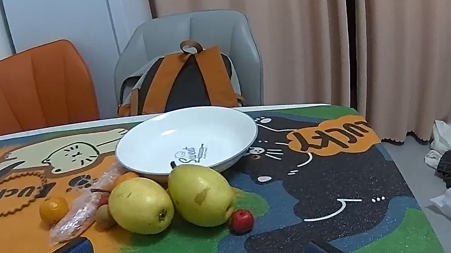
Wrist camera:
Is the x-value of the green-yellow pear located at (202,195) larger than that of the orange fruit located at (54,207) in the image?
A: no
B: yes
B: yes
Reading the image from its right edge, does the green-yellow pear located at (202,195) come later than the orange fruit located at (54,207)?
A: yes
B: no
B: no
